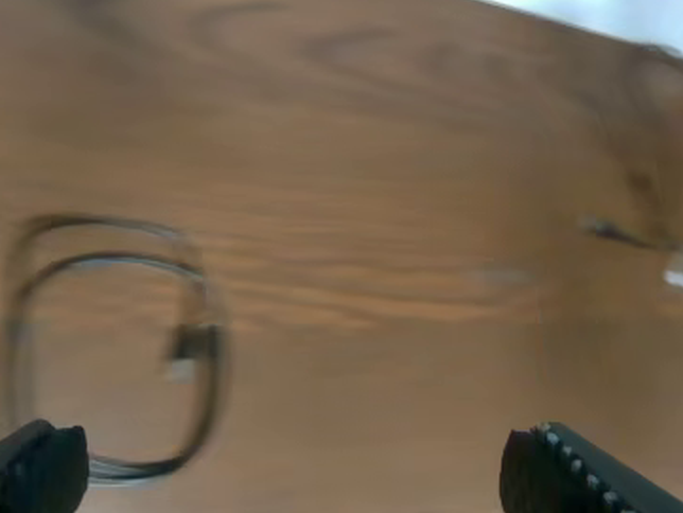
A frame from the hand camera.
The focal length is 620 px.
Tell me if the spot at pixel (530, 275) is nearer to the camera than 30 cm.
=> no
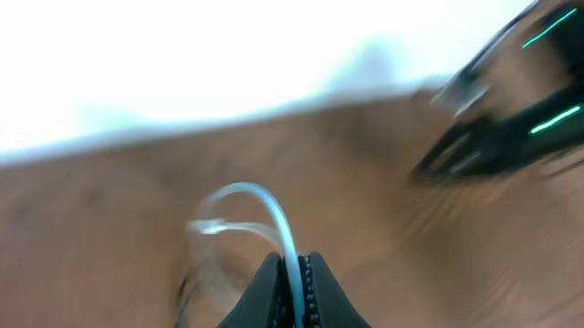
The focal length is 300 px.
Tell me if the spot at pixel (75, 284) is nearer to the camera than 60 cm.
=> yes
